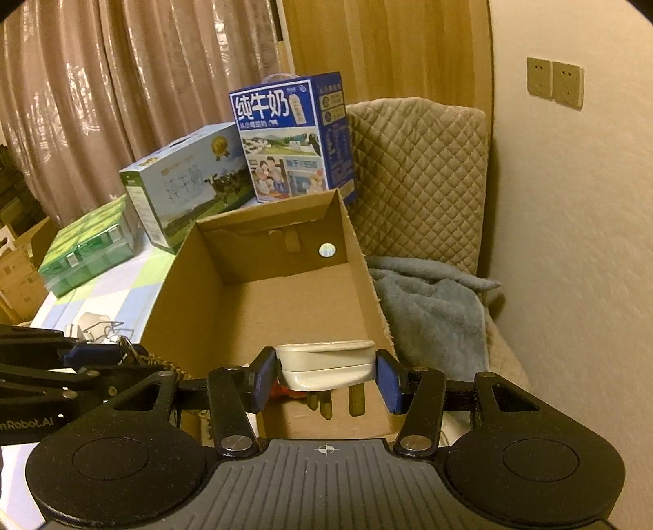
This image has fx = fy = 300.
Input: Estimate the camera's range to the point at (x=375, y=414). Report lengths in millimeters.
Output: 292 mm
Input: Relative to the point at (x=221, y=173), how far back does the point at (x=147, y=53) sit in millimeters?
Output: 347 mm
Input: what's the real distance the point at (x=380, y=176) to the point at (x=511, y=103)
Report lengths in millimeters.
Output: 397 mm
